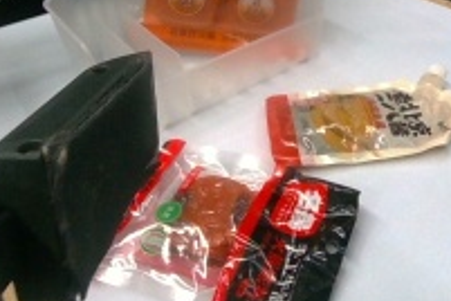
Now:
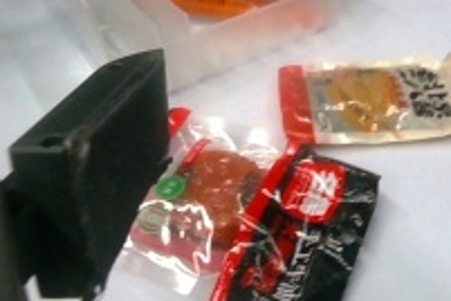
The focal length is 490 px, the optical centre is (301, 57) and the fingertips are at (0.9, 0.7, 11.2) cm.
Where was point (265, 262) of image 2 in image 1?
[257, 274]
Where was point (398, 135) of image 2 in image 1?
[377, 154]
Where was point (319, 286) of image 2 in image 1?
[307, 293]
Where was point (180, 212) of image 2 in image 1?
[179, 234]
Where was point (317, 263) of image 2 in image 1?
[304, 273]
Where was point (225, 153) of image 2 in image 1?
[218, 179]
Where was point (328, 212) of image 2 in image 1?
[314, 226]
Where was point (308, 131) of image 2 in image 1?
[294, 154]
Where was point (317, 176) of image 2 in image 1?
[303, 194]
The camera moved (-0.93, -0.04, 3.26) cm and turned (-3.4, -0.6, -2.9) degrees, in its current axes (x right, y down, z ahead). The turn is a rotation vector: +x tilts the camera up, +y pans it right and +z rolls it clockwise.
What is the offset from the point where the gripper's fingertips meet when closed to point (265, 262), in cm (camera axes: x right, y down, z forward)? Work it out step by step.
Match in image 1: (257, 274)
Lens distortion: small
With the camera's turn undone = (257, 274) rotated by (3.4, 0.6, 2.9) degrees = (253, 238)
Parallax in y = 238 - 262 = -24 px
Pixels from centre = 238 - 57 = 181 px
Depth = (focal length * move down - pixels from centre * move ahead) / parallax = (490 * (-0.04) - 181 * 3.26) / (-24) = (-19.6 - 590.06) / (-24) = -609.66 / (-24) = 25.4 cm
Right of the camera = (x - centre x) * depth / focal length = (265 - 301) * 25.4 / 490 = -1.9 cm
Down from the camera = (y - centre y) * depth / focal length = (262 - 57) * 25.4 / 490 = 10.6 cm
Offset = (right, down, depth) - fingertips = (-1.9, 10.6, 25.4) - (0.9, 0.7, 11.2) = (-2.8, 9.9, 14.2) cm
Between the fingers? no
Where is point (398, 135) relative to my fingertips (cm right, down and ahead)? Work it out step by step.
Match in image 1: (377, 154)
Lens distortion: small
With the camera's turn undone = (377, 154) rotated by (3.4, 0.6, 2.9) degrees = (377, 128)
Parallax in x = 377 - 398 = -21 px
Pixels from centre = 377 - 301 = 76 px
Depth = (focal length * move right - pixels from centre * move ahead) / parallax = (490 * (-0.93) - 76 * 3.26) / (-21) = (-455.7 - 247.76) / (-21) = -703.46 / (-21) = 33.5 cm
Right of the camera = (x - centre x) * depth / focal length = (398 - 301) * 33.5 / 490 = 6.6 cm
Down from the camera = (y - centre y) * depth / focal length = (135 - 57) * 33.5 / 490 = 5.3 cm
Offset = (right, down, depth) - fingertips = (6.6, 5.3, 33.5) - (0.9, 0.7, 11.2) = (5.7, 4.6, 22.3) cm
Between the fingers? no
